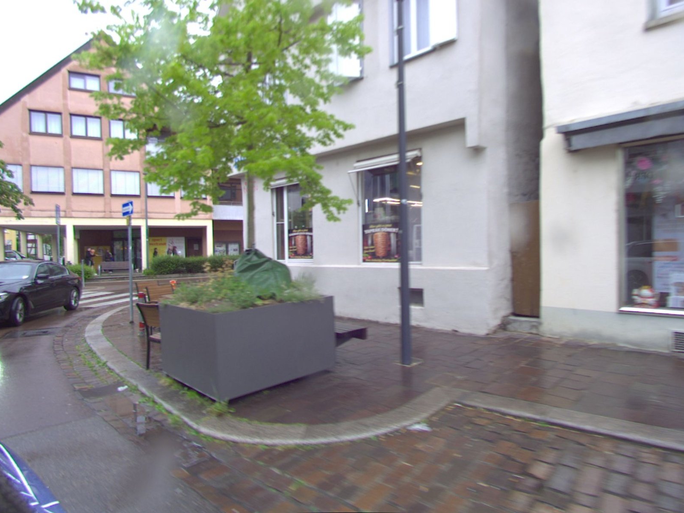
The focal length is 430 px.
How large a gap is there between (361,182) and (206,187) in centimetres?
2289

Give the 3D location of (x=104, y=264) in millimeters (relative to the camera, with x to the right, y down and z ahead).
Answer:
(-14408, 472, 26405)

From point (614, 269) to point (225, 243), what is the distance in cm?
2938

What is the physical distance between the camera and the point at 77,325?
10.2 meters

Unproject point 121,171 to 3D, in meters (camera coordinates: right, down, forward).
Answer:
(-13.78, -5.20, 27.11)

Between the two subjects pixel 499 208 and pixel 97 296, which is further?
pixel 97 296

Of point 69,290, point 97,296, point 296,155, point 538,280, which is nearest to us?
point 296,155

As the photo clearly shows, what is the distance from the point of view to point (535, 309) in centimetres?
671

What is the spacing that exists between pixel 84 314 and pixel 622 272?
41.8 feet

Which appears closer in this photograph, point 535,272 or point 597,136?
point 597,136

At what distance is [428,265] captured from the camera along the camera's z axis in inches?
289

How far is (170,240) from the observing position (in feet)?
101

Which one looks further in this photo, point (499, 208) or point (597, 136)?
point (499, 208)

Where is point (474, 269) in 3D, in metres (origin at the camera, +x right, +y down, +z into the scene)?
(2.09, 0.20, 6.63)

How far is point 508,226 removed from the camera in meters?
6.86

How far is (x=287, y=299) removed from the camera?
4.68 m

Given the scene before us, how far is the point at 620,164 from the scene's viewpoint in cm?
549

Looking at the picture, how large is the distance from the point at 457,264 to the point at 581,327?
1.98m

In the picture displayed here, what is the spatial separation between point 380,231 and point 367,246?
0.48 meters

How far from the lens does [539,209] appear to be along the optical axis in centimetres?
657

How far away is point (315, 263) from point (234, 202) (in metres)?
29.0

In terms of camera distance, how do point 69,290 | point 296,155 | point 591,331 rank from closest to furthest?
point 296,155 → point 591,331 → point 69,290

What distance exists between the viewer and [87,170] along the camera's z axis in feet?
86.5
